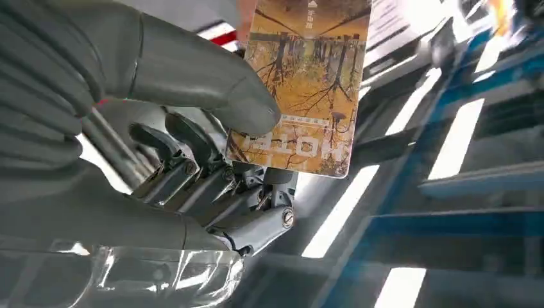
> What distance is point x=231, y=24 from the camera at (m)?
1.29 m or so.
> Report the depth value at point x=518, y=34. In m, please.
Roughly 1.58 m.
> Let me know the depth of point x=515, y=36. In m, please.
The depth is 1.59 m.
